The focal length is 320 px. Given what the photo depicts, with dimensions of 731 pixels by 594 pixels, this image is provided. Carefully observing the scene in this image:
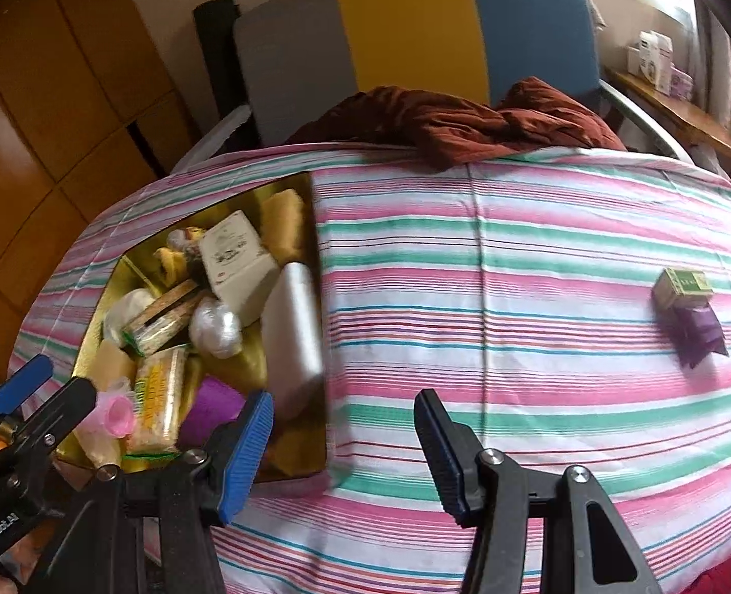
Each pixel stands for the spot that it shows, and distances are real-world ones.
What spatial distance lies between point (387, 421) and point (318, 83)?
3.151ft

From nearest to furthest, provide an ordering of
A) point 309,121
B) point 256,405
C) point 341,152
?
1. point 256,405
2. point 341,152
3. point 309,121

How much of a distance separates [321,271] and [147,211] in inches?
20.63

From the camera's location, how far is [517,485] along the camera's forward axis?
0.201 ft

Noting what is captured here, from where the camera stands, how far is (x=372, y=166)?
37.8 centimetres

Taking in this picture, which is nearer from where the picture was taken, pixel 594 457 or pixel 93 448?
pixel 594 457

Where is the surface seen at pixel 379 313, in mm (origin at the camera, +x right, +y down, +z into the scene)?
(10, 12, 239)

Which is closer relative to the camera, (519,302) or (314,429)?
(314,429)

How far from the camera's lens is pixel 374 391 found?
0.20 metres

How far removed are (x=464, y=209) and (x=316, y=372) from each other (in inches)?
8.86

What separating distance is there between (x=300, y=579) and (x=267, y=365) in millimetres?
148

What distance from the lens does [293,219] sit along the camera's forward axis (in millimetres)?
242

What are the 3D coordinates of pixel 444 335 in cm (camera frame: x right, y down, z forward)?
(5.6, 2.7, 21.8)

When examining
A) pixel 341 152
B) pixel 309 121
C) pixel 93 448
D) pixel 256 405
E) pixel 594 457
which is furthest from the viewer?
pixel 309 121

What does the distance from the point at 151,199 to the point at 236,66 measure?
0.67 meters

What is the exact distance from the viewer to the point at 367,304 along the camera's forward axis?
0.25 metres

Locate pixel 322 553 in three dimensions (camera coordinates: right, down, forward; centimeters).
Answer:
(-2.3, 15.2, 14.0)

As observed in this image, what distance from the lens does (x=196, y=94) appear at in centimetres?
107.7

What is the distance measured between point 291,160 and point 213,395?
14.83 inches

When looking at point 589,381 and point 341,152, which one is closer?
point 589,381

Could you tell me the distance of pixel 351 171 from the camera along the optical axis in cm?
38.0

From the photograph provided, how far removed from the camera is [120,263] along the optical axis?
312 mm

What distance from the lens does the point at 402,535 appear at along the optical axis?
141 millimetres
